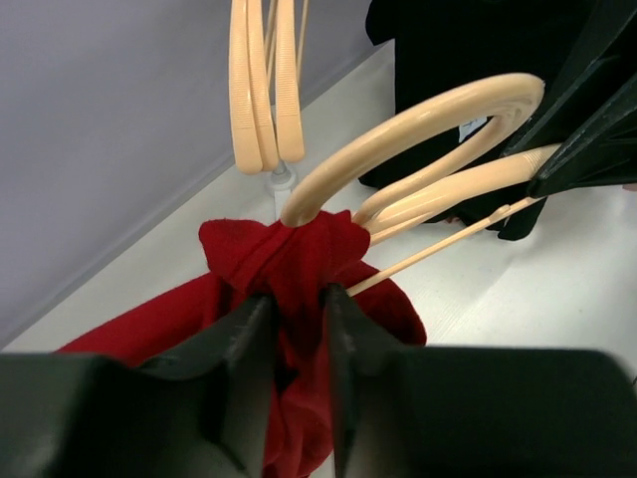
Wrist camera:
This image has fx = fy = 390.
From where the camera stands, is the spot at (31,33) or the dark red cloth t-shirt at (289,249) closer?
Of the spot at (31,33) and the dark red cloth t-shirt at (289,249), the one in front from the camera's view is the dark red cloth t-shirt at (289,249).
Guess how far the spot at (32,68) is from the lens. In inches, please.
The spot at (32,68) appears at a camera distance of 18.1 inches.
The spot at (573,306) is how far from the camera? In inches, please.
The estimated depth of the spot at (573,306) from the camera is 21.7 inches.
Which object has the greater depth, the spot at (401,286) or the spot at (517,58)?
Between the spot at (517,58) and the spot at (401,286), the one that lies farther from the camera is the spot at (401,286).
